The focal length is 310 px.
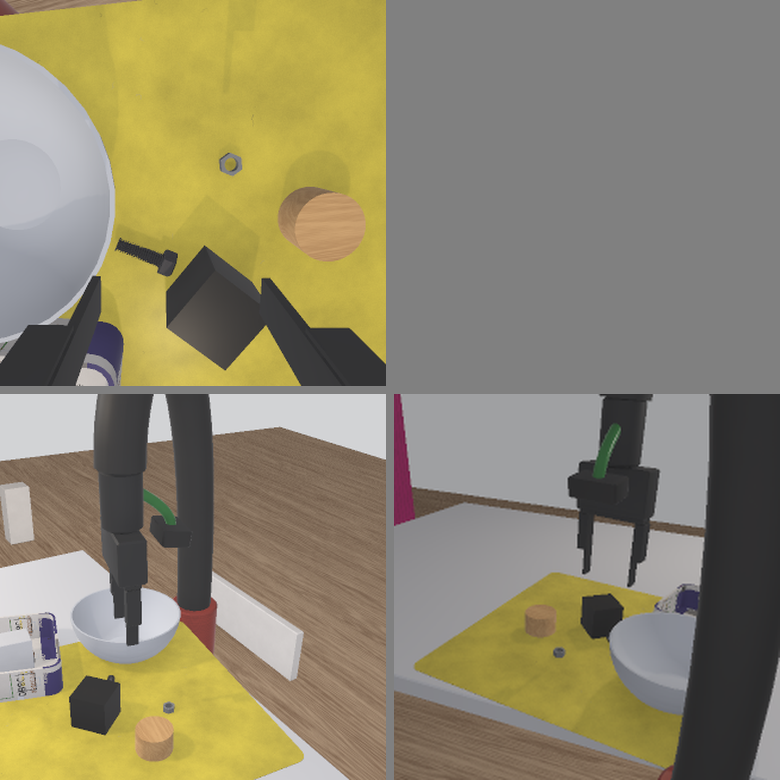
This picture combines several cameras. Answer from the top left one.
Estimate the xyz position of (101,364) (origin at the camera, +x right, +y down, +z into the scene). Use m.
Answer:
(-0.065, 0.121, 0.213)

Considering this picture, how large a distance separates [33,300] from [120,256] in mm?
73

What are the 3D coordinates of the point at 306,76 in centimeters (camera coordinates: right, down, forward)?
(8.7, -9.1, 24.6)

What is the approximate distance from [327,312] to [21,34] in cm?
33.7

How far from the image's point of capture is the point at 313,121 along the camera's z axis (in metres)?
0.25

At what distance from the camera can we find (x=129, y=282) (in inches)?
10.11

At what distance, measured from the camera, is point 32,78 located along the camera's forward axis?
7.15 inches

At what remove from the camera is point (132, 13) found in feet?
0.74

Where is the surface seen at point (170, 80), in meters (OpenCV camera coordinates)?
(-0.018, -0.087, 0.236)

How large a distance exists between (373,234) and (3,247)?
30.4cm

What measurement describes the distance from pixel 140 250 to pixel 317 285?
0.15m

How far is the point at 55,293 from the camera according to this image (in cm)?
20.2

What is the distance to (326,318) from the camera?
279 mm

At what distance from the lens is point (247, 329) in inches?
8.48

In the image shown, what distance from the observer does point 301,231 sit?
0.23 m

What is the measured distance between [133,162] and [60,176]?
0.06 m

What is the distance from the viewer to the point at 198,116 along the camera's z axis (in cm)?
24.2
